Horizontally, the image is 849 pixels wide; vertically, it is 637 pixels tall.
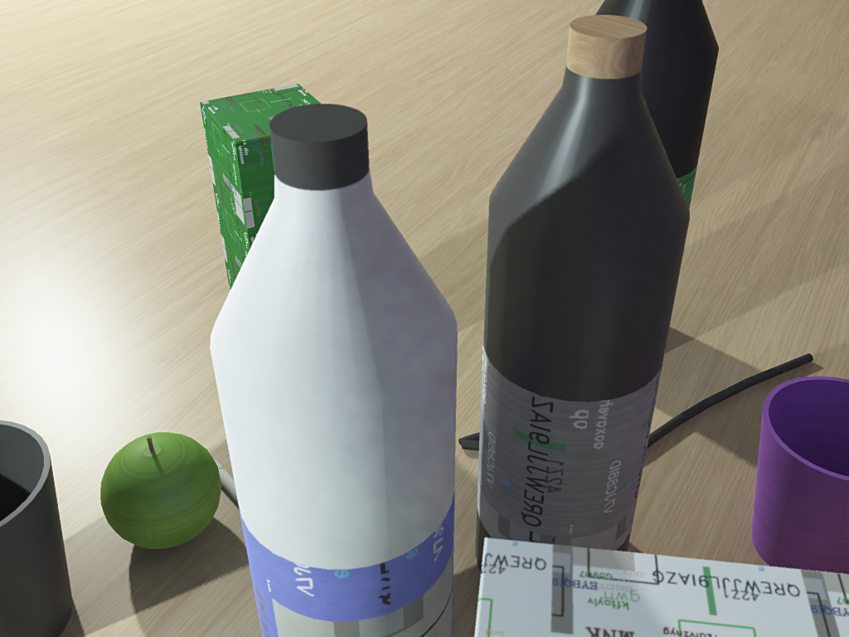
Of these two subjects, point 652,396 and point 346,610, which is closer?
point 346,610

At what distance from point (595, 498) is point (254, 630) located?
0.657 ft

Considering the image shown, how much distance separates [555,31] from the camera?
1.338 meters

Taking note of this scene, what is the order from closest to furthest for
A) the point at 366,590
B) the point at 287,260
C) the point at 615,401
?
1. the point at 287,260
2. the point at 366,590
3. the point at 615,401

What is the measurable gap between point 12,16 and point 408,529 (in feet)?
4.557

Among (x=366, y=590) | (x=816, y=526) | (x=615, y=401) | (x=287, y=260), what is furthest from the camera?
(x=816, y=526)

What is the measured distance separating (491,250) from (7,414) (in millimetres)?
416

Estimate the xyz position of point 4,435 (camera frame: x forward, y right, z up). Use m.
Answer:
(0.468, -0.221, -0.062)

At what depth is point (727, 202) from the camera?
88.7cm

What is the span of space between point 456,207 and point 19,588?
0.557 metres

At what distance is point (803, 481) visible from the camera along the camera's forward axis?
46.1 centimetres

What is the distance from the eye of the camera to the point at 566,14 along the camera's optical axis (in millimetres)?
1406

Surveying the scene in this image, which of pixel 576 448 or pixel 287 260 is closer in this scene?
pixel 287 260

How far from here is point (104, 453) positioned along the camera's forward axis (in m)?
0.600

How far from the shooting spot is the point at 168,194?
90.9cm

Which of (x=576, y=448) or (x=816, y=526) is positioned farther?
(x=816, y=526)

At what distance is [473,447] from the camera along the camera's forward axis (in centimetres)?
59.6

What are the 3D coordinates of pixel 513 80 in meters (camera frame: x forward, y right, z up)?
(1.171, 0.118, 0.314)

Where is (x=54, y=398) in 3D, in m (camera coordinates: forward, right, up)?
(0.647, -0.270, -0.058)

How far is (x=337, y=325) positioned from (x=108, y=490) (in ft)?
0.942

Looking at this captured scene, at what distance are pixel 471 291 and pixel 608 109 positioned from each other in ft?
1.356

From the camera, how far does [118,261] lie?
802mm

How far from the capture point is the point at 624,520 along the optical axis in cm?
46.8
